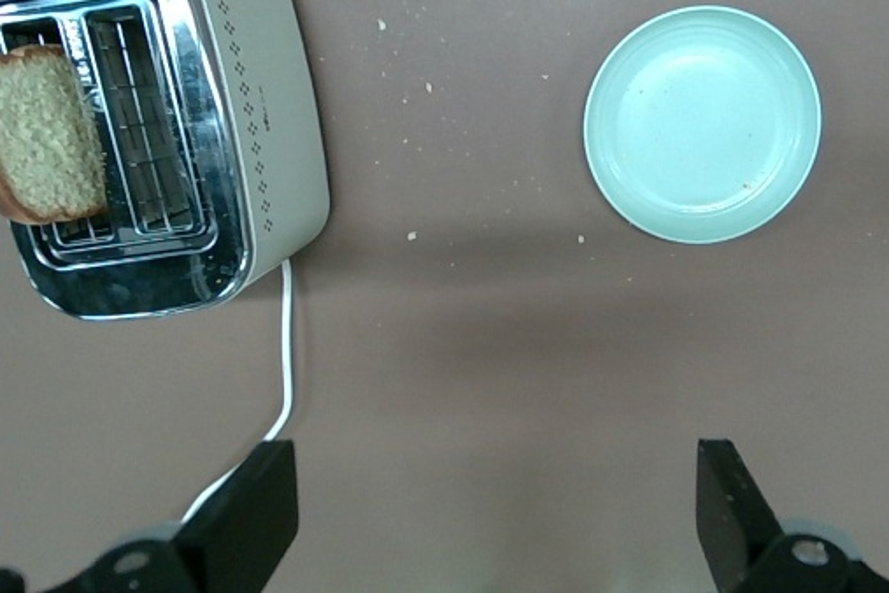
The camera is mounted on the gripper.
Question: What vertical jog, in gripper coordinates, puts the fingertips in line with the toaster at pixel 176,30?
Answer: Up by 14.0 cm.

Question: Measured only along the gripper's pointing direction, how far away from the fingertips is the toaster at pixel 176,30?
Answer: 25.0 cm.

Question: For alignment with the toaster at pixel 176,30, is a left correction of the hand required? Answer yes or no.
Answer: Yes.

